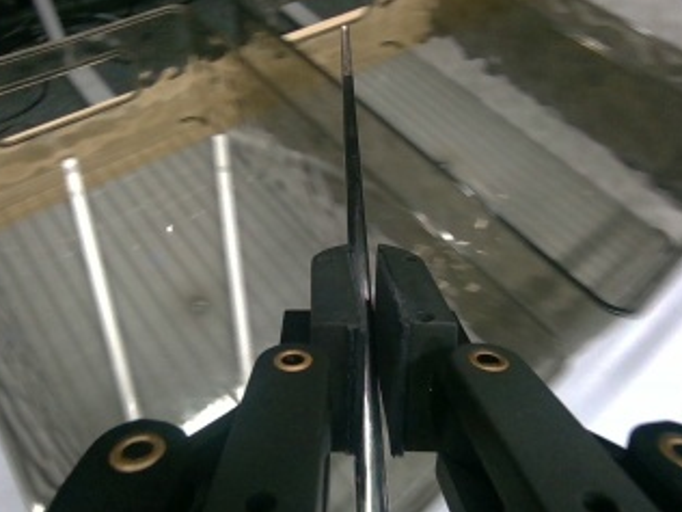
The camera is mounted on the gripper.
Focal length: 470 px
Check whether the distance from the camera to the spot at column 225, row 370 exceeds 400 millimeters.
no
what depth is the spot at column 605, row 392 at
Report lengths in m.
0.235 meters
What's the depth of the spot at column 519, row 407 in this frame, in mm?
63 millimeters
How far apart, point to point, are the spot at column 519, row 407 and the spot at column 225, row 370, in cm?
17.7 centimeters
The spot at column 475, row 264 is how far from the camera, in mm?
213 millimeters
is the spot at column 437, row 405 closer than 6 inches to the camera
yes
